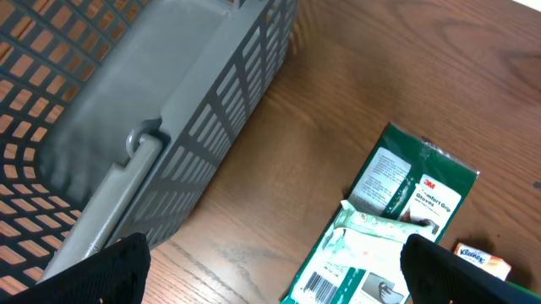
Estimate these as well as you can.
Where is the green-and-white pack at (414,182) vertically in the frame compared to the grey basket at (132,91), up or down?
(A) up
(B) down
B

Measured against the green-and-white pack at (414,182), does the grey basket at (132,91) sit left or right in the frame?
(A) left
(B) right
A

